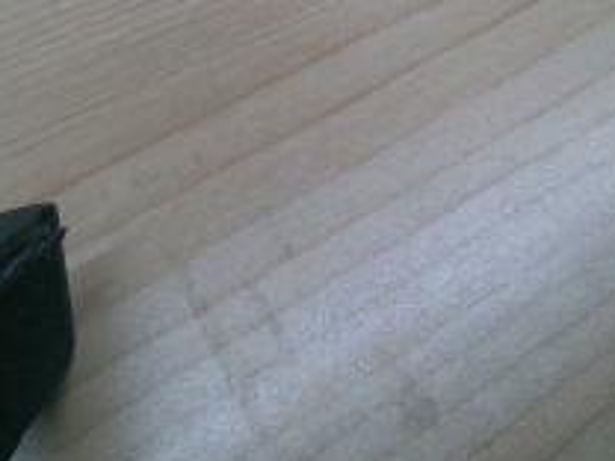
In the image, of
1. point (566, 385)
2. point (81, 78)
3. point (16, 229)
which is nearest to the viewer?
point (16, 229)

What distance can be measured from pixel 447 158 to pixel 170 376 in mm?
59

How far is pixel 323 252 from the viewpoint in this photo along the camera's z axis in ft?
0.347

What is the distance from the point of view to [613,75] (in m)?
0.117

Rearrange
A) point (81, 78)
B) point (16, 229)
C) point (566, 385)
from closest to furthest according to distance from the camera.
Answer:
point (16, 229)
point (566, 385)
point (81, 78)

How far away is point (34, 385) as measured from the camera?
79 millimetres

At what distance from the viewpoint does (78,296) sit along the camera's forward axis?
0.104 meters

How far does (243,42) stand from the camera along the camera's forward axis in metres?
0.122

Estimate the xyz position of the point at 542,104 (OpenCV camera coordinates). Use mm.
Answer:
(43, -23, 115)

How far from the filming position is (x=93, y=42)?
123mm

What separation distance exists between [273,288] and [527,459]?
45 mm

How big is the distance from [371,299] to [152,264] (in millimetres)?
36

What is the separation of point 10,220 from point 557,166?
8.6cm

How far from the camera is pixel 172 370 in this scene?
99 mm

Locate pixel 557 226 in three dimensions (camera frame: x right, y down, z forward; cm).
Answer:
(4.1, -0.1, 10.6)

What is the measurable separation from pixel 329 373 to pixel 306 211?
27 millimetres

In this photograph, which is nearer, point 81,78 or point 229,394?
point 229,394

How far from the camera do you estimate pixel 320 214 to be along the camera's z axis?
10.8 cm

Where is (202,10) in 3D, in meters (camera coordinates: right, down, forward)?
(-0.021, -0.044, 0.125)

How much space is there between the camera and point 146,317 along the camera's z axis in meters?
0.102

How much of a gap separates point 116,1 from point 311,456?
0.094 metres

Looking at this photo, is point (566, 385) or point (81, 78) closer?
point (566, 385)
